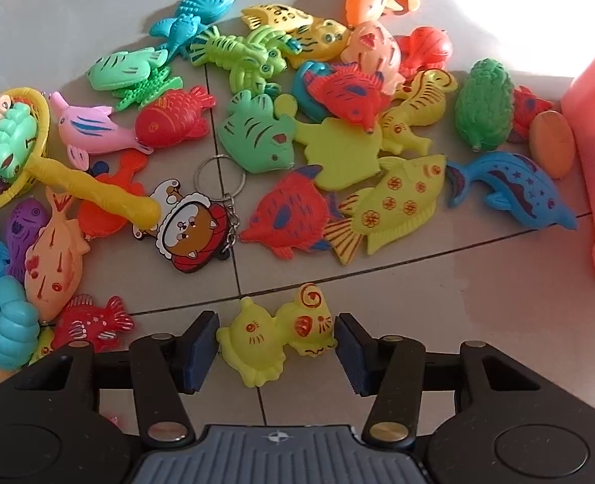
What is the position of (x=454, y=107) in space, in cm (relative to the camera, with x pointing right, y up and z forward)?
(9.9, 8.3, 21.2)

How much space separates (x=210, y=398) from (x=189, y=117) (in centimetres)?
14.7

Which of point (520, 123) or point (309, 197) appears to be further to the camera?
point (520, 123)

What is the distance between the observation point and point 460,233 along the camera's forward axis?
196 millimetres

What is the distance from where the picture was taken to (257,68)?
7.80 inches

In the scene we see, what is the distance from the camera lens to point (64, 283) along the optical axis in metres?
0.160

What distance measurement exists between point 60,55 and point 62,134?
0.306ft

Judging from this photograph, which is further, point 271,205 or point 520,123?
point 520,123

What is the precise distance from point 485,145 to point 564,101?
0.342 feet

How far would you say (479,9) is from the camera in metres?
0.245

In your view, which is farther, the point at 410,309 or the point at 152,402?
the point at 410,309

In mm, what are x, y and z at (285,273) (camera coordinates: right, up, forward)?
(-6, -16, 187)

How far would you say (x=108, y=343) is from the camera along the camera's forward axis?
163 mm

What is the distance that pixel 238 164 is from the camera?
19.8cm

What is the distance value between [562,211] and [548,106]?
86mm

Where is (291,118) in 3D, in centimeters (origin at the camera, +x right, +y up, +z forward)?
(-0.3, 6.5, 19.4)

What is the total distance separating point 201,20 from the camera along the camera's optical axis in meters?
0.216

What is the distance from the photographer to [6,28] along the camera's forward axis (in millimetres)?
223

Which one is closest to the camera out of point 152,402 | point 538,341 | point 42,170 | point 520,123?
point 152,402

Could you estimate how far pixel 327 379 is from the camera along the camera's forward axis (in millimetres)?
176

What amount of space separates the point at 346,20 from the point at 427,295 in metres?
0.189

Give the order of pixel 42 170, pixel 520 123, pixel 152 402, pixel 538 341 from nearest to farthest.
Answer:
pixel 152 402 < pixel 42 170 < pixel 538 341 < pixel 520 123

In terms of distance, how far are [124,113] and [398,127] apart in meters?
0.159
